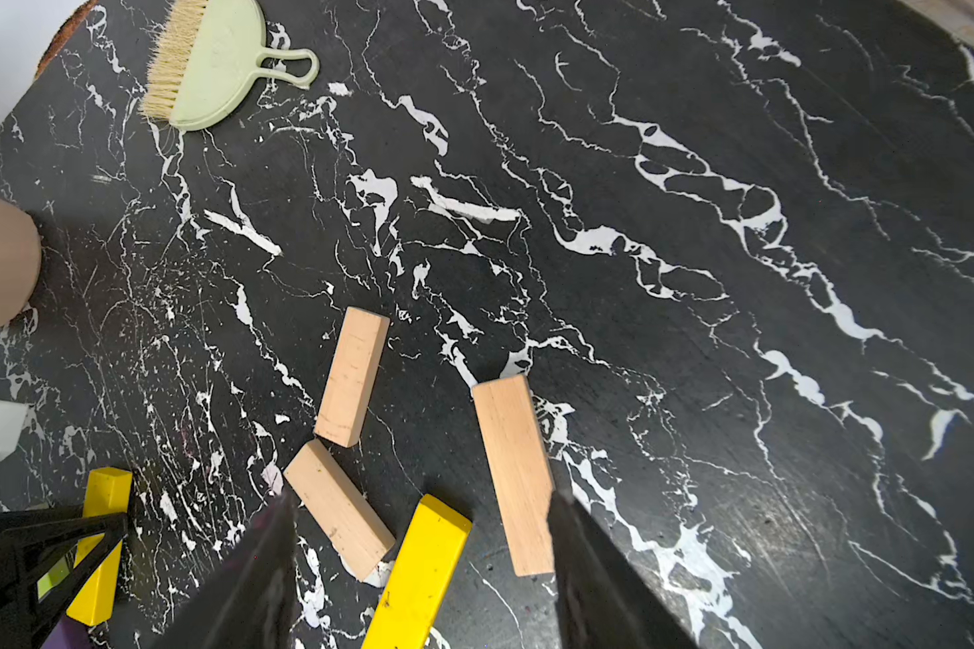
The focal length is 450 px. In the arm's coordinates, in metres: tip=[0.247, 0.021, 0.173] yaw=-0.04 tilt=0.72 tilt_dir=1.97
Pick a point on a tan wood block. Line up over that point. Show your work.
Tan wood block: at (504, 400)
Spot straight below the gripper: (529, 419)
Error right in the image ≈ -0.013 m
Error up in the image ≈ 0.008 m
Image right, in the arm's axes = (cos(yaw), sin(yaw)) = (cos(-0.04), sin(-0.04)) = (0.999, -0.040)
Image up, in the arm's axes = (-sin(yaw), cos(yaw)) = (0.040, 0.999)
Move = error right · image right + error up · image up = -0.013 · (0.999, -0.040) + 0.008 · (0.040, 0.999) = (-0.013, 0.009) m
Goal = tip + move = (0.247, 0.021) + (-0.013, 0.009) = (0.234, 0.030) m
Length of the move = √((-0.013)² + 0.009²) = 0.016 m
Lined up to begin with (within 0.02 m)? 0.016 < 0.02, so yes
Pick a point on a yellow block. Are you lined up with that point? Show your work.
Yellow block: at (438, 533)
Spot straight below the gripper: (529, 419)
Error right in the image ≈ -0.050 m
Error up in the image ≈ -0.057 m
Image right, in the arm's axes = (cos(yaw), sin(yaw)) = (cos(-0.04), sin(-0.04)) = (0.999, -0.040)
Image up, in the arm's axes = (-sin(yaw), cos(yaw)) = (0.040, 0.999)
Move = error right · image right + error up · image up = -0.050 · (0.999, -0.040) + (-0.057) · (0.040, 0.999) = (-0.052, -0.055) m
Goal = tip + move = (0.247, 0.021) + (-0.052, -0.055) = (0.195, -0.034) m
Length of the move = √((-0.052)² + (-0.055)²) = 0.076 m
Lined up (within 0.02 m)? 0.076 ≥ 0.02, so no
